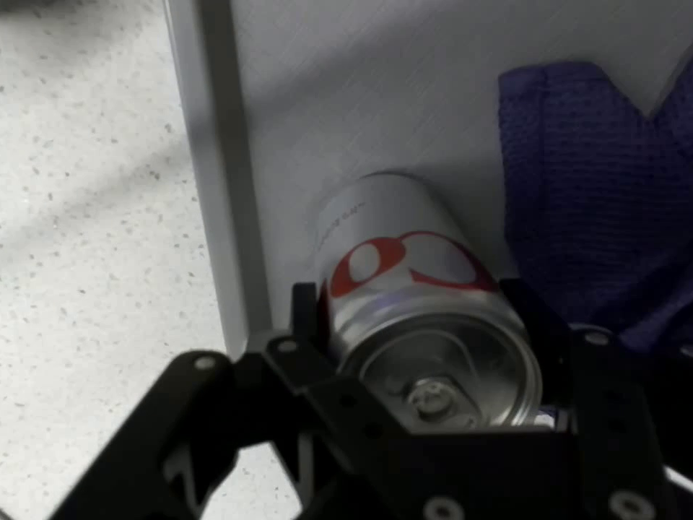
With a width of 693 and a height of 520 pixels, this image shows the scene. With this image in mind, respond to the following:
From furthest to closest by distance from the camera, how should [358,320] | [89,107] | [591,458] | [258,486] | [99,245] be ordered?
[258,486]
[99,245]
[89,107]
[358,320]
[591,458]

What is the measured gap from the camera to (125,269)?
0.728ft

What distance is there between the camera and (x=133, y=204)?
0.210m

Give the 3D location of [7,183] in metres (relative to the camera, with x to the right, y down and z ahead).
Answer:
(-0.134, -0.030, 0.201)

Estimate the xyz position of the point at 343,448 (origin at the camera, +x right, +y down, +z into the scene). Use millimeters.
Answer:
(-1, 30, 86)

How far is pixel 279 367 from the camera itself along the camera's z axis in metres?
0.115

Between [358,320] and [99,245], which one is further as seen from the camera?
[99,245]

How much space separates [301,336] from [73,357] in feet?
0.520

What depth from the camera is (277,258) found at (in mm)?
228

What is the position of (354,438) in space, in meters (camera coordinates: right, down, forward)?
(0.001, 0.030, 0.088)

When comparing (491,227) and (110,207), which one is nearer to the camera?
(110,207)

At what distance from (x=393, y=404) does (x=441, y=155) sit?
0.117m

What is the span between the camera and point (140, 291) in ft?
0.744

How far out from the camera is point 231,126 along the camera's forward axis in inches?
7.87

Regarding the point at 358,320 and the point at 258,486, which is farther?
the point at 258,486

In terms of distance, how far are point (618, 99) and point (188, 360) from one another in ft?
0.580

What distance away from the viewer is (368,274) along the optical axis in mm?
144

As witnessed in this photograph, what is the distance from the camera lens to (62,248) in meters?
0.215

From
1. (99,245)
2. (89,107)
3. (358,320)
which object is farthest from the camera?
(99,245)

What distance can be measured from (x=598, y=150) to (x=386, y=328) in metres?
0.134

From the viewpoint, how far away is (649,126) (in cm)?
20.3

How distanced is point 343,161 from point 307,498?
138 mm
